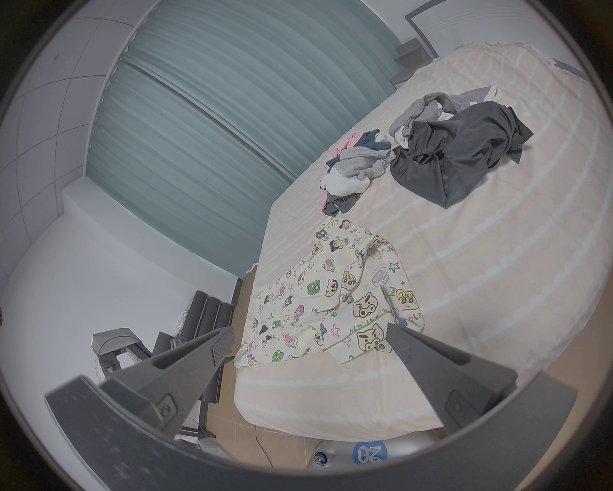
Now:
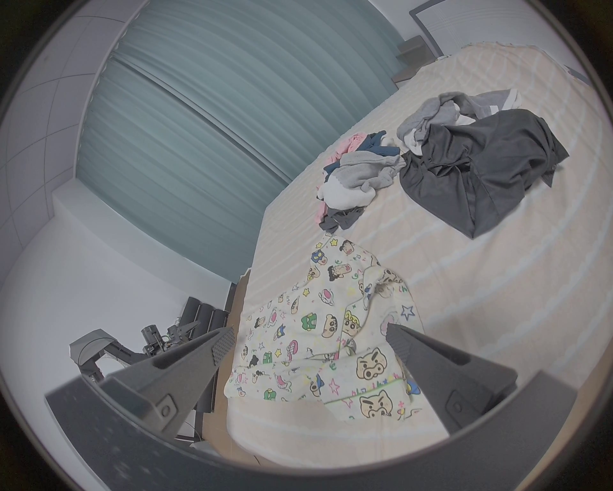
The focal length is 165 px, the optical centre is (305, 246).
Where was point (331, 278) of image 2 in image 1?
[332, 249]
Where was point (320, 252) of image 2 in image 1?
[323, 231]
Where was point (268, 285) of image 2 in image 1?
[276, 267]
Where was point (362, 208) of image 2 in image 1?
[359, 194]
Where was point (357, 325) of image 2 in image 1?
[354, 281]
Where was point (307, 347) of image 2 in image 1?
[312, 308]
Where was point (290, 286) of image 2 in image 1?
[297, 262]
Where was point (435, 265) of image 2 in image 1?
[415, 230]
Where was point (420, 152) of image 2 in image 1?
[407, 146]
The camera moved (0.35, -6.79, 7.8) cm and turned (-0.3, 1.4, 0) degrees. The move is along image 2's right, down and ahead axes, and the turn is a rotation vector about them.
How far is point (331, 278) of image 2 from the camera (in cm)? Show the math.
Same point in image 1: (332, 249)
Lens distortion: small
With the camera's turn undone = (332, 249) rotated by (0.3, -1.4, 0) degrees = (328, 248)
Parallax in y = 248 - 278 = -30 px
Pixels from centre = 248 - 246 = 2 px
Depth = (focal length * move down - pixels from centre * move ahead) / parallax = (165 * (-6.79) - 2 * 7.8) / (-30) = (-1120.35 - 15.6) / (-30) = -1135.95 / (-30) = 37.9 cm
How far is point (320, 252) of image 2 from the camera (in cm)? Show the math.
Same point in image 1: (323, 231)
Lens distortion: small
With the camera's turn undone = (323, 231) rotated by (0.3, -1.4, 0) degrees = (319, 230)
Parallax in y = 230 - 252 = -22 px
Pixels from centre = 230 - 246 = -16 px
Depth = (focal length * move down - pixels from centre * move ahead) / parallax = (165 * (-6.79) - (-16) * 7.8) / (-22) = (-1120.35 - (-124.8)) / (-22) = -995.55 / (-22) = 45.3 cm
